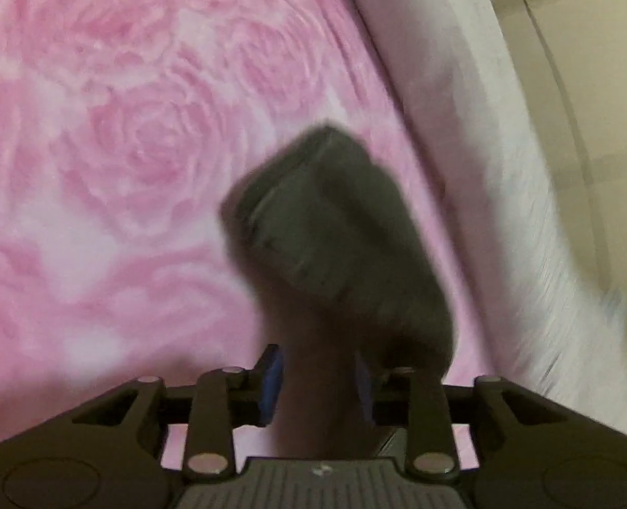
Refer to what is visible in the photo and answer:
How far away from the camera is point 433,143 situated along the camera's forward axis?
436 millimetres

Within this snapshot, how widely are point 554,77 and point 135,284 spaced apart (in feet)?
5.848

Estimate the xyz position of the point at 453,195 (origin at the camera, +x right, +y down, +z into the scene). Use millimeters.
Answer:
(173, -74, 451)

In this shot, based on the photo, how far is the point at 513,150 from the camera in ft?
1.391

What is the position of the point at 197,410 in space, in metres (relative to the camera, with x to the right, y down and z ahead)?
(-0.026, 0.035, 0.078)

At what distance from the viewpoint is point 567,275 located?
1.711ft

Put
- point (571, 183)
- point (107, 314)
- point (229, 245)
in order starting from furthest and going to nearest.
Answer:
1. point (571, 183)
2. point (229, 245)
3. point (107, 314)

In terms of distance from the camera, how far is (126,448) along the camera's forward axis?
2.34 inches

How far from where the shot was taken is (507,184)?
41.7 centimetres

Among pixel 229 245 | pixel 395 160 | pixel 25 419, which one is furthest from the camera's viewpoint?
pixel 395 160

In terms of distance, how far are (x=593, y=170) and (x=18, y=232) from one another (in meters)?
1.921

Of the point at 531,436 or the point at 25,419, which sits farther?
the point at 25,419

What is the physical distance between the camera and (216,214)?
0.216m

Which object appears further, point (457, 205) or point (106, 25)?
point (457, 205)

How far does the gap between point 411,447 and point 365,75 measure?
1.300 ft

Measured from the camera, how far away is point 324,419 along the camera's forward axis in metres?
0.251

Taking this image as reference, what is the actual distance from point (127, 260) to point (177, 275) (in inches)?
1.14

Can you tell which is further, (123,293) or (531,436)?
(123,293)

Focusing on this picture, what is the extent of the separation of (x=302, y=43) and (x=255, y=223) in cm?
20.0

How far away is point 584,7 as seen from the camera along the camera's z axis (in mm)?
1047

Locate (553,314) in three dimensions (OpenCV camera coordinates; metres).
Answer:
(0.351, 0.088, 0.483)

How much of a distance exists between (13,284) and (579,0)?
6.142 feet

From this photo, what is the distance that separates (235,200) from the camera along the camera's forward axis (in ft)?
0.749
